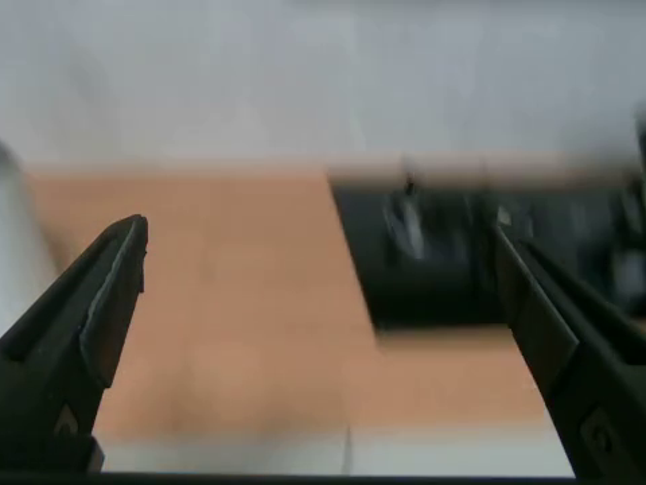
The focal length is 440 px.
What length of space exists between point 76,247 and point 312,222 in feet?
1.142

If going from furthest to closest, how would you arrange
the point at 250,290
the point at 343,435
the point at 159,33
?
the point at 159,33 → the point at 250,290 → the point at 343,435

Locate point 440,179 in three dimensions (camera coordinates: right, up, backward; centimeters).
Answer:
(22.0, 11.9, -85.5)

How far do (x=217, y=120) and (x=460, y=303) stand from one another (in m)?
0.549

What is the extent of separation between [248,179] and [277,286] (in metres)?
0.327

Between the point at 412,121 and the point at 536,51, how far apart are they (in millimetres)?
245

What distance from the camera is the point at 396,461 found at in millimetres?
381

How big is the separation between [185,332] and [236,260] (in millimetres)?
146

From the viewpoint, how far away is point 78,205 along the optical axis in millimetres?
698

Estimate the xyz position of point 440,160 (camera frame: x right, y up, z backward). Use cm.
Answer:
(23.9, 16.8, -92.8)

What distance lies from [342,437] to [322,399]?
4.1cm

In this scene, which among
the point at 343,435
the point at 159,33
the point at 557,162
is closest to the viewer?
the point at 343,435

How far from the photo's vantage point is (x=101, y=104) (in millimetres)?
778

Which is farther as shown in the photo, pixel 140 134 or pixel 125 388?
pixel 140 134

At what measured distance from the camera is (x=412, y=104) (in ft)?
2.808

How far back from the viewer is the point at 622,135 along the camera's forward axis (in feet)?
3.060

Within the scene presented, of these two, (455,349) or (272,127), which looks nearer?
(455,349)

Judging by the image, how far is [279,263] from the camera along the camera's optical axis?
599 millimetres

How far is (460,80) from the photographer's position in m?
0.842

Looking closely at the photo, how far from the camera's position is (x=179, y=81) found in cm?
77.5

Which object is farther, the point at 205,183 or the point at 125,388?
the point at 205,183

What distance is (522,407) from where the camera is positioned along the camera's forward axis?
42.5cm

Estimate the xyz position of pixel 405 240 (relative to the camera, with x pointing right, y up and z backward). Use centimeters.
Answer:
(12.0, 0.3, -66.2)
